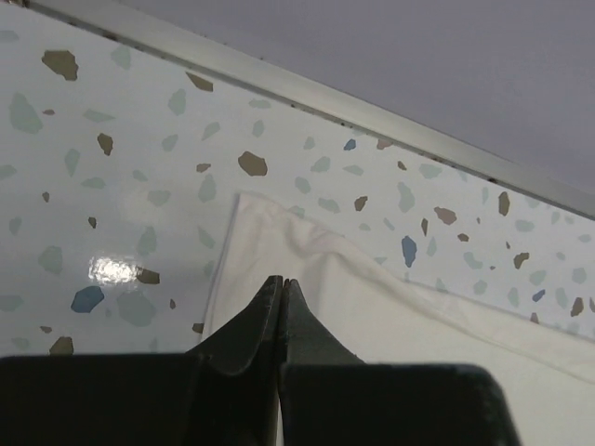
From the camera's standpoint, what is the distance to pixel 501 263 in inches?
11.16

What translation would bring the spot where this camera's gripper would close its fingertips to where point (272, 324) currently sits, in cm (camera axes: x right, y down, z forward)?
(0.0, 0.1, -5.5)

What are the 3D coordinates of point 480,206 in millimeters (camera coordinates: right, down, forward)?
(139, -15, 284)

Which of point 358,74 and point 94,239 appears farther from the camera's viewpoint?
point 358,74

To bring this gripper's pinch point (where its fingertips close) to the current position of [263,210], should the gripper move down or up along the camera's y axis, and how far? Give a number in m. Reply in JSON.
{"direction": "up", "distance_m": 0.034}

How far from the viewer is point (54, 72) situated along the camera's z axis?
19.4 cm

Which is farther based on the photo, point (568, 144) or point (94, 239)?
point (568, 144)

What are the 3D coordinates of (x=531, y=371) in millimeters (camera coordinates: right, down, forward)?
(178, 113, 279)

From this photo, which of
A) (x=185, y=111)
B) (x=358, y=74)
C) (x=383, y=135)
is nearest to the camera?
(x=185, y=111)

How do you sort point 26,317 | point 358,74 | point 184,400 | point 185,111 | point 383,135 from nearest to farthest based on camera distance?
point 184,400 → point 26,317 → point 185,111 → point 358,74 → point 383,135

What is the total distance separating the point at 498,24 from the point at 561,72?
0.178ft

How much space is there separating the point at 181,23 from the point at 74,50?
0.065 m

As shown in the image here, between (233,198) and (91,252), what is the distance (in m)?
0.081

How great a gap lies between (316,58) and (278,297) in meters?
0.176

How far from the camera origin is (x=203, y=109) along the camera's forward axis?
219 mm

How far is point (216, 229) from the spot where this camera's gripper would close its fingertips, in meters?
0.080

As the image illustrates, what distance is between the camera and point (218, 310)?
20.6cm

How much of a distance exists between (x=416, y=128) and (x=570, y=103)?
0.313 feet

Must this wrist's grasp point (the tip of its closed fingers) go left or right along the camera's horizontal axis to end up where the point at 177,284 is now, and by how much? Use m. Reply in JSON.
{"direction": "left", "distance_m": 0.062}

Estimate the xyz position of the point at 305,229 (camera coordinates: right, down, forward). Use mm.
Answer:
(1, 2, 231)

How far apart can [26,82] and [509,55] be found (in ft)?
0.857

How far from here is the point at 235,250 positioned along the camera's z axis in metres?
0.214

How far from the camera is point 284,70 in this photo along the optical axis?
0.251 m

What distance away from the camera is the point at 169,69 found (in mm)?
215

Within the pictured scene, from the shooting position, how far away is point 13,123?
18.5 cm

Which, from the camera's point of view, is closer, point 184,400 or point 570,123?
point 184,400

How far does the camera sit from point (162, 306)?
197mm
